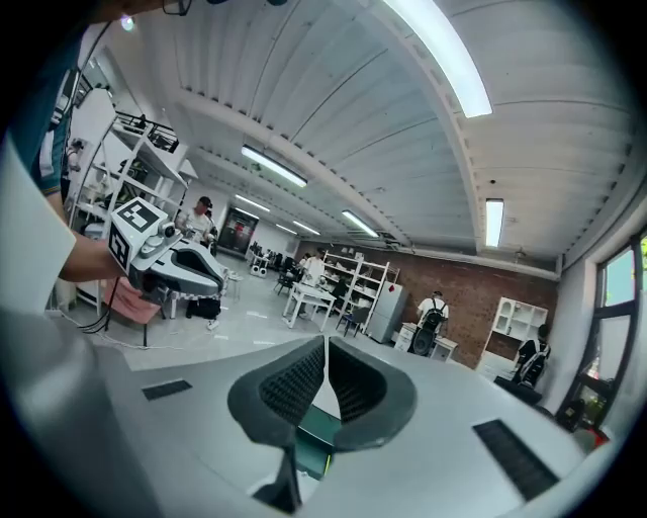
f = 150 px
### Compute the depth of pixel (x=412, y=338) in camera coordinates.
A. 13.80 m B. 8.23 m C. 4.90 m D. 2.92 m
D.

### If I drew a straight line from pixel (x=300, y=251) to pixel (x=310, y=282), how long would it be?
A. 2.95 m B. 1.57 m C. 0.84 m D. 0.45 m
A.

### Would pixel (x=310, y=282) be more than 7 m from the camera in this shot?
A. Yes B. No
B.

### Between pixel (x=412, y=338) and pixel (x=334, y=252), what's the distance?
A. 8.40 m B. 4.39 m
B.

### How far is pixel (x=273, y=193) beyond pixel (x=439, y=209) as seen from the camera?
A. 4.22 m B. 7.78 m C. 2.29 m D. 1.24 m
C.

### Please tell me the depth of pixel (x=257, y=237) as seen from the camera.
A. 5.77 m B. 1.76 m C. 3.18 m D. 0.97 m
A.

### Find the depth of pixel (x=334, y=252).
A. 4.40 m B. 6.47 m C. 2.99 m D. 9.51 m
B.

